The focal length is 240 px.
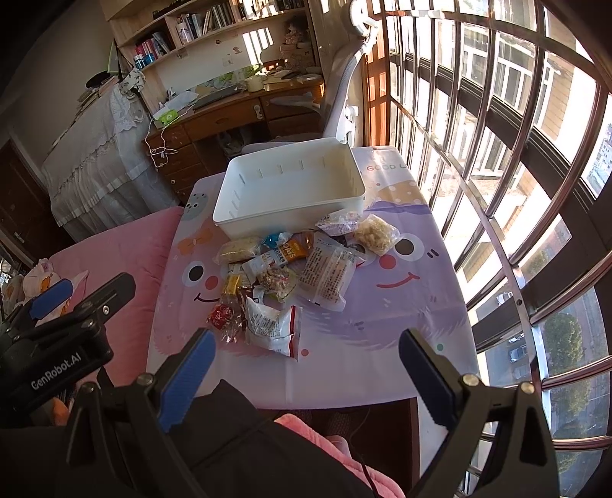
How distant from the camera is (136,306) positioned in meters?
0.657

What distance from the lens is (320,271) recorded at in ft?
1.288

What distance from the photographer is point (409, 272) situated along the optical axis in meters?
0.411

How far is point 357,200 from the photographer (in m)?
0.416

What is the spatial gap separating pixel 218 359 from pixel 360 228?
37.4 centimetres

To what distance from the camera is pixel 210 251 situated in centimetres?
52.7

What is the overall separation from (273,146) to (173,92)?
4.730 feet

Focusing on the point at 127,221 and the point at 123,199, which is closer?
the point at 123,199

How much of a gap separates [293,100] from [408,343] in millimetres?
1256

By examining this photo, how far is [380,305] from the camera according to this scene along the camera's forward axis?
1.282ft

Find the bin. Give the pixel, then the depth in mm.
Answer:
(290, 214), 443 mm

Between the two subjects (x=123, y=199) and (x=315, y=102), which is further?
(x=123, y=199)

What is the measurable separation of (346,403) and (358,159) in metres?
0.600

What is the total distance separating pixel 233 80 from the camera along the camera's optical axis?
4.131ft

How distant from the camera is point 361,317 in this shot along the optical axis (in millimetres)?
386

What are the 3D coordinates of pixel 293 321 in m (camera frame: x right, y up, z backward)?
(-0.022, -0.088, -0.352)

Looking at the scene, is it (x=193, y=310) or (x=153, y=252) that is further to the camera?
(x=153, y=252)

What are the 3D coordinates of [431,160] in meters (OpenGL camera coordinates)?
(0.391, 0.326, -0.610)

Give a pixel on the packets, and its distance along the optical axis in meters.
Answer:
(290, 276), 0.420 meters
